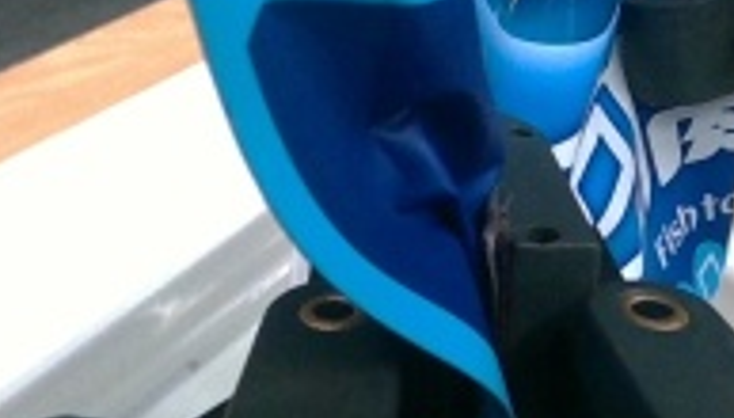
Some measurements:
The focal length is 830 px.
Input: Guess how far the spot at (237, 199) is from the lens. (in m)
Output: 0.353
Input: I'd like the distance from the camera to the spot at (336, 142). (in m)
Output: 0.066
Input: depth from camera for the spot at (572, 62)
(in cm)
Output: 11.2
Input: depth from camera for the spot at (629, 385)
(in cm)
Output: 6.6
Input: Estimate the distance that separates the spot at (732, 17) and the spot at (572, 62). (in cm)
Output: 4.6
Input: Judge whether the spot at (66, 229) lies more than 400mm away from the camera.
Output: no
